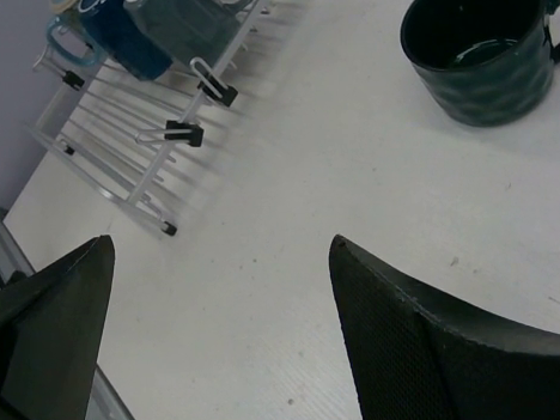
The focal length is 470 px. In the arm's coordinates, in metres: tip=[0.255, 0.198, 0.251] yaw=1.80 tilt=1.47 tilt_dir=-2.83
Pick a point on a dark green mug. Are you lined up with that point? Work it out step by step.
Dark green mug: pixel (484, 42)
Where the gripper would land, going straight down: (438, 356)
Offset right in the image ≈ 0.093 m
Offset up in the image ≈ 0.224 m
Image right, in the arm's axes = (cos(yaw), sin(yaw)) = (cos(1.80), sin(1.80)) = (-0.227, 0.974)
Image up, in the arm's axes = (-sin(yaw), cos(yaw)) = (-0.974, -0.227)
Move = offset right * image right + offset up * image up = 0.093 * (-0.227, 0.974) + 0.224 * (-0.974, -0.227) = (-0.239, 0.040) m
Goal = tip + move = (0.255, 0.198) + (-0.239, 0.040) = (0.016, 0.238) m
Distance to move = sqrt((-0.239)^2 + 0.040^2) = 0.242 m
Lined up (within 0.02 m)? 0.242 >= 0.02, so no
